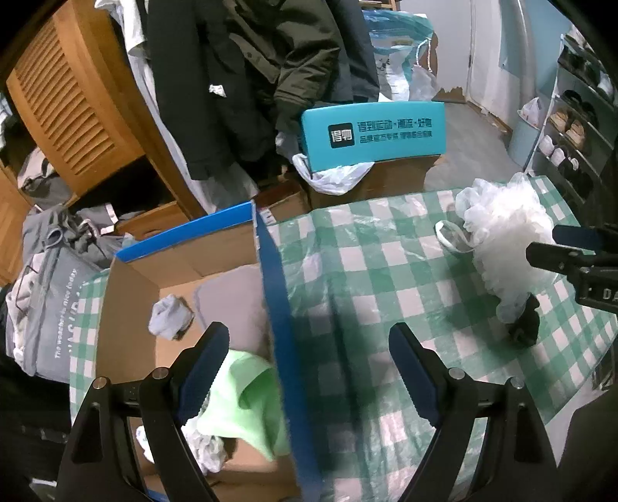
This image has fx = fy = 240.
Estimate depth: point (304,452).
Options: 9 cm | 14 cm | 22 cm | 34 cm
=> 14 cm
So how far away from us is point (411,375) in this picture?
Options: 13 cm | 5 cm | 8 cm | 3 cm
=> 8 cm
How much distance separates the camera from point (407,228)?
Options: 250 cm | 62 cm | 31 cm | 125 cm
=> 31 cm
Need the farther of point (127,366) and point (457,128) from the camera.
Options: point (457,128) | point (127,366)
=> point (457,128)
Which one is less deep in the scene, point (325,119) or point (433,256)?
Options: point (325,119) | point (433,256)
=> point (433,256)
